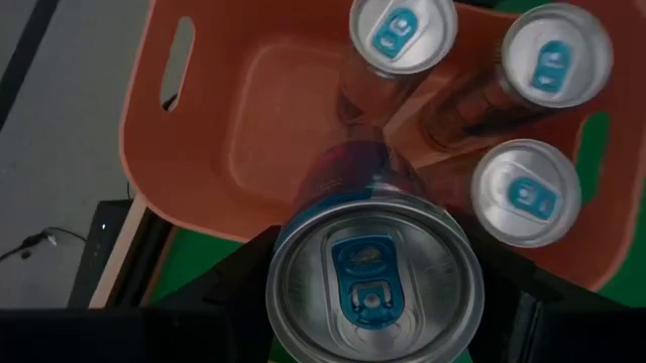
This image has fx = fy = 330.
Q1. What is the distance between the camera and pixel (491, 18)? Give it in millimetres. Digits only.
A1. 209

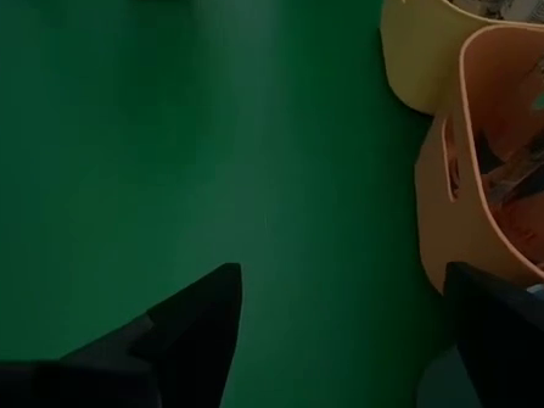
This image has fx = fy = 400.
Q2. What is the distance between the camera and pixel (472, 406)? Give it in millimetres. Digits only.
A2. 173

